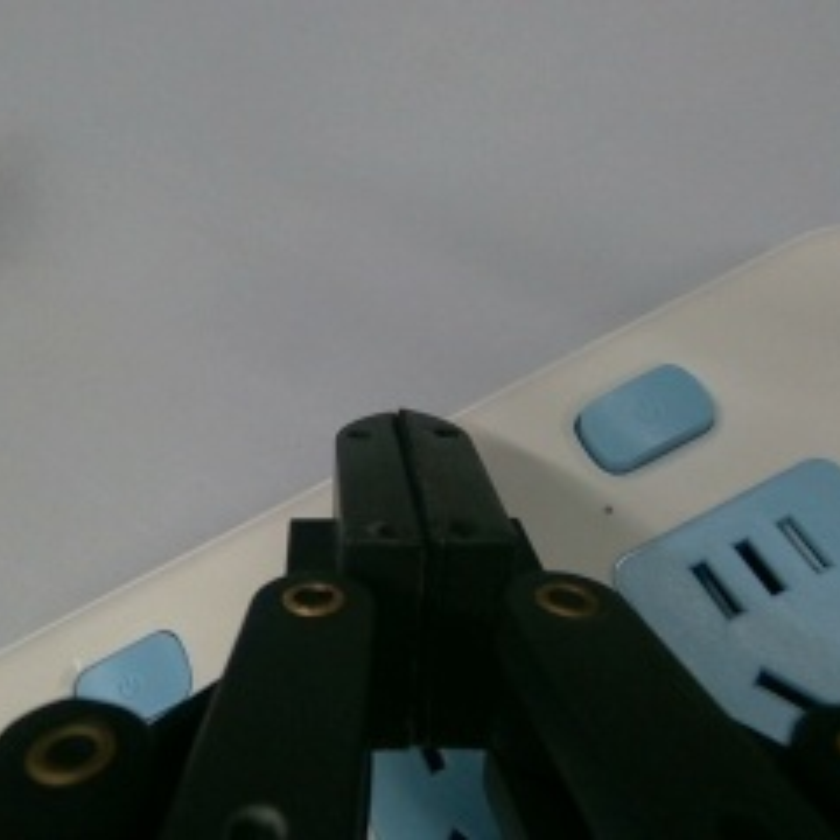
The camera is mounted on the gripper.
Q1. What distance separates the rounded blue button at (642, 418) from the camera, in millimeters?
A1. 109 millimeters.

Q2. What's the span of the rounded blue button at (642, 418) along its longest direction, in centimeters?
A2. 1.9 centimeters.

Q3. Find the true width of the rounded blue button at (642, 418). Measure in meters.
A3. 0.011 meters.

